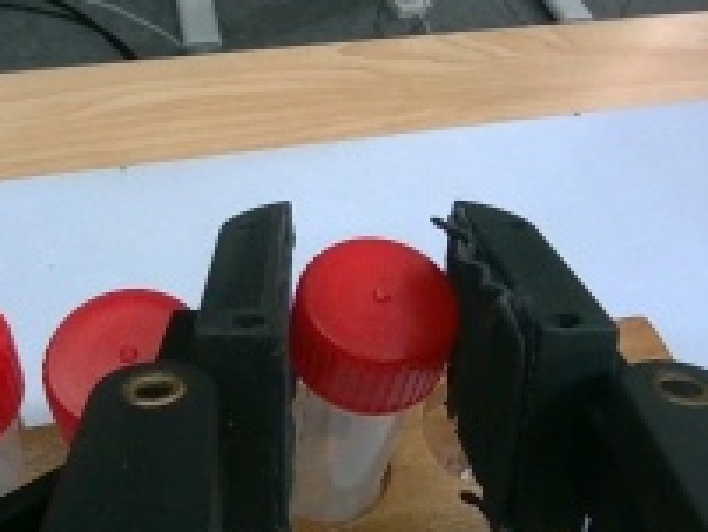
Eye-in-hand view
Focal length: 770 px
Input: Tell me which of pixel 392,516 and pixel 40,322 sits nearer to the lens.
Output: Pixel 392,516
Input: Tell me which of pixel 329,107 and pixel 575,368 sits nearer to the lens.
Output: Pixel 575,368
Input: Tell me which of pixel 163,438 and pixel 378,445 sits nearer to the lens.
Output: Pixel 163,438
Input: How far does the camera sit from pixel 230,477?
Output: Approximately 8cm
